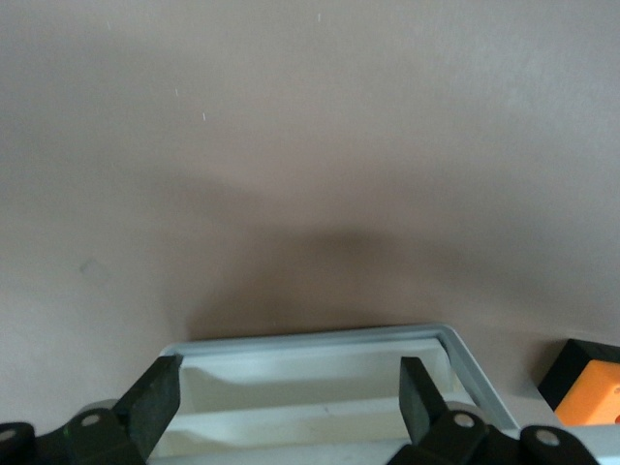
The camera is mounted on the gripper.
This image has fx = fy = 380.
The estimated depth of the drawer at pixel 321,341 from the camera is 36 centimeters.
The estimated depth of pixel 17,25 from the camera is 26 centimeters.
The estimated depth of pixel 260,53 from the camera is 27 centimeters.
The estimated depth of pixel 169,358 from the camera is 14 centimeters.
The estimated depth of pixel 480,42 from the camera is 27 centimeters.
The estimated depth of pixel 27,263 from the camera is 33 centimeters.
